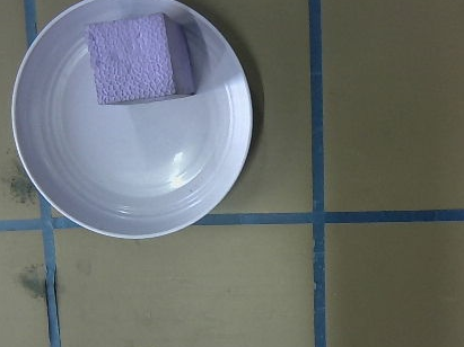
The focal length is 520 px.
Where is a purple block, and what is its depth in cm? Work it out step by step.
Pixel: (139, 55)
Edge pixels: (92, 67), (188, 52)
Span in the image = sqrt((188 - 92)^2 + (67 - 52)^2) = 97 px
Actual span ≈ 7.7 cm
Distance = focal length * actual span / span in the image = 520 * 7.7 / 97 = 41.3 cm
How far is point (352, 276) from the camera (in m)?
0.451
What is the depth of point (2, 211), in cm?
46.9
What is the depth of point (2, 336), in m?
0.482
